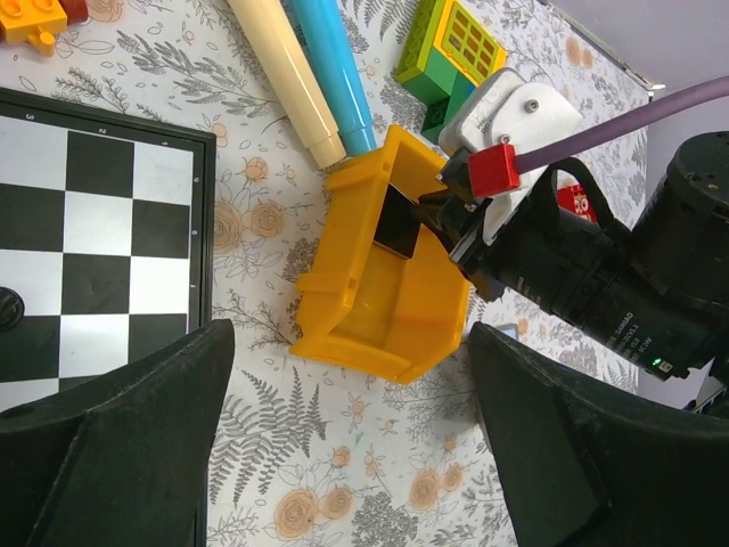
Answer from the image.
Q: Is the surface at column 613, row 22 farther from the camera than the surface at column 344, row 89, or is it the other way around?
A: the surface at column 613, row 22
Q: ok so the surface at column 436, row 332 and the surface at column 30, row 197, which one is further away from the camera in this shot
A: the surface at column 436, row 332
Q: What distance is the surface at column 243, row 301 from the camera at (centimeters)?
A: 33.7 cm
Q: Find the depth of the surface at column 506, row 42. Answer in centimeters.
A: 53.3 cm
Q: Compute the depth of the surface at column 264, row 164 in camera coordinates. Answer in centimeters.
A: 34.8 cm
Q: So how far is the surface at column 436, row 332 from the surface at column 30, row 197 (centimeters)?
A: 29.4 cm
